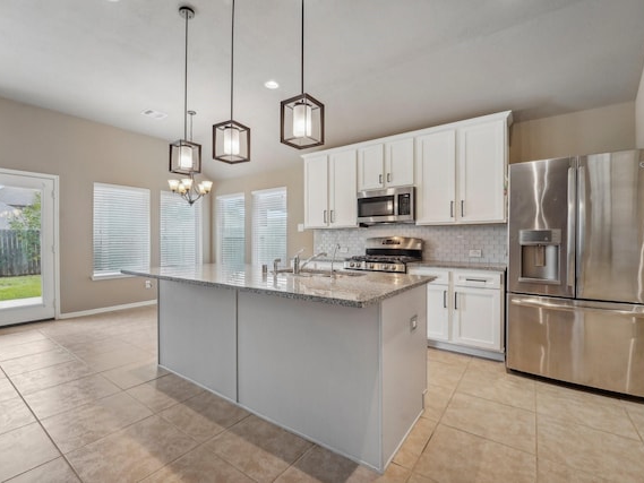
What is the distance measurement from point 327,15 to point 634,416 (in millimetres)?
3657

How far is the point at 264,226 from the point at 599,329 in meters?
4.87

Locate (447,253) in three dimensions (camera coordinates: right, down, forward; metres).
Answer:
(1.56, 0.15, 4.06)

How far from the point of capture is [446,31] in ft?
8.98

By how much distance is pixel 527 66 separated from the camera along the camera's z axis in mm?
2990

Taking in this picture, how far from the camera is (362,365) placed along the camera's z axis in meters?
1.71

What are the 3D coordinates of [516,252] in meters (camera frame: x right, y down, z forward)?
(1.72, 0.10, 2.90)

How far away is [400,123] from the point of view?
4099 millimetres

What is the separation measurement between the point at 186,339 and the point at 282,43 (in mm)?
2782

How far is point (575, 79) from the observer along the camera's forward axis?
3.04m

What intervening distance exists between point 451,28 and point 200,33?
2152 millimetres

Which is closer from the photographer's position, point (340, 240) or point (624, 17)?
point (624, 17)

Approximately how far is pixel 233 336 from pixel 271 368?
0.40 metres

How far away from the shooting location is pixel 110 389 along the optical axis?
2.52 m

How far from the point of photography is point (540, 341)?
2.78 meters

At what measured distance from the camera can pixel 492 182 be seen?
339 cm

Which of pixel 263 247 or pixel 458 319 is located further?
pixel 263 247

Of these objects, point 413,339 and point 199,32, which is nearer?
point 413,339

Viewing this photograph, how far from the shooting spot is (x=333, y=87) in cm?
369

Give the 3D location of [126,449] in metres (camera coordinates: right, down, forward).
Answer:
(-1.12, 1.19, 1.81)

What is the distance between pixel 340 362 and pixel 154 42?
3.26m

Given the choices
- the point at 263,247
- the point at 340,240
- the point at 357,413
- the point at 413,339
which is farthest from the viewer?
the point at 263,247

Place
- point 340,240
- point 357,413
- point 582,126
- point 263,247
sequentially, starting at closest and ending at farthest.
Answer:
point 357,413, point 582,126, point 340,240, point 263,247
